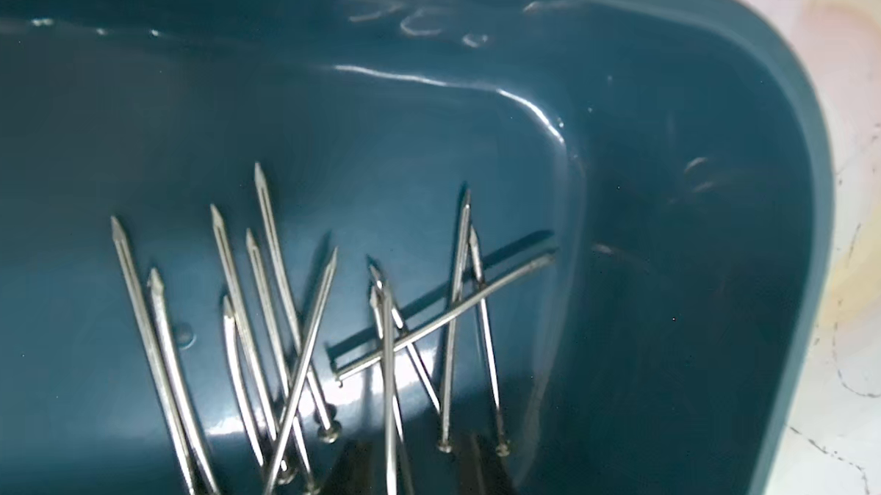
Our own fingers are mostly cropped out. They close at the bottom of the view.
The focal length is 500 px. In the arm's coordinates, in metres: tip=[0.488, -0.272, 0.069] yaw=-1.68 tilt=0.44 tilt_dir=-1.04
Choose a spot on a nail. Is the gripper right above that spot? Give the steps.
Nail: at (330, 429)
Spot straight below the gripper: (361, 353)
Error right in the picture ≈ -0.010 m
Error up in the picture ≈ -0.020 m
Picture right, in the arm's axes = (cos(yaw), sin(yaw)) = (cos(-1.68), sin(-1.68)) = (-0.109, -0.994)
Picture up, in the arm's axes = (-sin(yaw), cos(yaw)) = (0.994, -0.109)
Move = error right * picture right + error up * picture up = -0.010 * (-0.109, -0.994) + (-0.020) * (0.994, -0.109) = (-0.019, 0.012) m
Target = tip + move = (0.488, -0.272) + (-0.019, 0.012) = (0.469, -0.260) m
Length of the move = sqrt((-0.019)^2 + 0.012^2) = 0.022 m
Lined up (within 0.02 m)? 0.022 >= 0.02, so no
